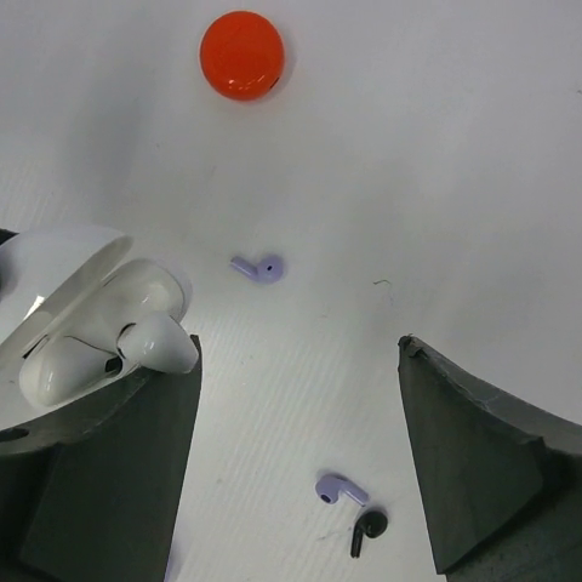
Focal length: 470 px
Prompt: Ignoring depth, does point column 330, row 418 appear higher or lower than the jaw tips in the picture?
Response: lower

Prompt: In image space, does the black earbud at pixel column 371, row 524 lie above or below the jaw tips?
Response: below

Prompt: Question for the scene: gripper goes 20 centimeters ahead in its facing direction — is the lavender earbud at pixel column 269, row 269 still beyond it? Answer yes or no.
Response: no

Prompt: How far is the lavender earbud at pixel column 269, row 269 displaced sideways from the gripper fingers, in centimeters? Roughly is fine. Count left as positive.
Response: 2

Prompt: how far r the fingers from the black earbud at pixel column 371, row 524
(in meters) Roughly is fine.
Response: 0.18

